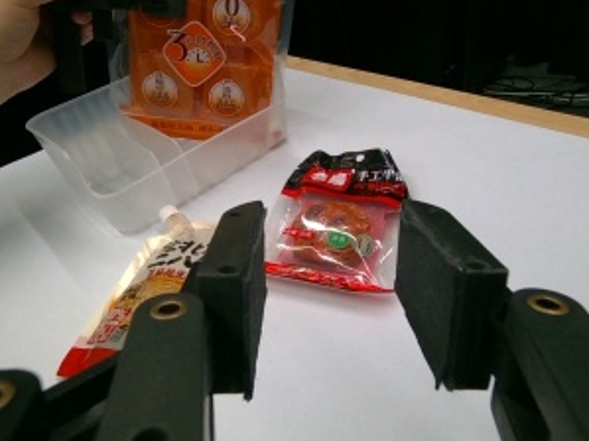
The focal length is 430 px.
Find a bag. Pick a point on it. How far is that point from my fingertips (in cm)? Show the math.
Where the fingertips would meet: pixel (330, 237), depth ≈ 11.2 cm
Bag: pixel (199, 42), depth ≈ 42.5 cm
Forward = object depth - fingertip depth = 42.5 - 11.2 = 31.3 cm
Right of the fingertips ≈ -10.5 cm
Down from the fingertips ≈ -17.2 cm
Straight-line distance = sqrt(forward^2 + right^2 + down^2) = sqrt(31.3^2 + (-10.5)^2 + (-17.2)^2) = 37.2 cm
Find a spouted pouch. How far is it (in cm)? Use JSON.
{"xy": [142, 286], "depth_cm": 32.1}
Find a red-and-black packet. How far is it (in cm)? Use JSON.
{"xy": [337, 227], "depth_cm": 32.2}
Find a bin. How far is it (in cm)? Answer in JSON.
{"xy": [117, 160], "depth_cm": 48.3}
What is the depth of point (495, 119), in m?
0.450
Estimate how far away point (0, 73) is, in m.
0.370
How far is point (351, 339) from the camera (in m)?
0.271
